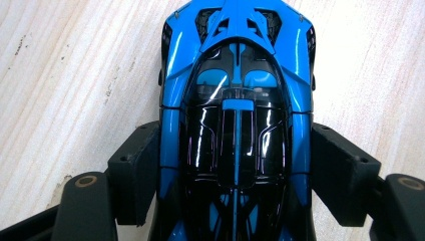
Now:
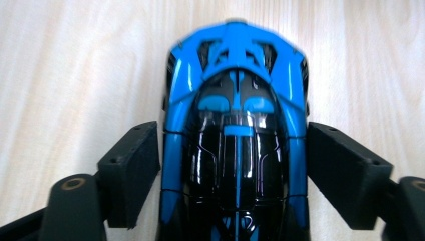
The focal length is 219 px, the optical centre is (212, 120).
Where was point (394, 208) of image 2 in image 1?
on the gripper
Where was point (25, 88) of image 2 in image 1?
out of view
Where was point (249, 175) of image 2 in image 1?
moved
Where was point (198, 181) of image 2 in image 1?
moved
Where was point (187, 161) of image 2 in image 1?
on the gripper
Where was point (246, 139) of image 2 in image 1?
moved
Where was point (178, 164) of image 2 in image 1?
moved
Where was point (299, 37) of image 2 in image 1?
out of view
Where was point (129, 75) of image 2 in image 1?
out of view
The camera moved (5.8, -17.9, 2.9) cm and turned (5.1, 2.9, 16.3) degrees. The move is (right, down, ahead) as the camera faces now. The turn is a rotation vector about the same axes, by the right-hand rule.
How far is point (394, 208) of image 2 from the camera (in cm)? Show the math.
Same point in image 1: it moves with the camera, so can't triangulate
Depth ≈ 5.5 cm
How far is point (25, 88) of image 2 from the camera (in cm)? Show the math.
Same point in image 1: out of view, so can't triangulate
Depth ≈ 12.6 cm
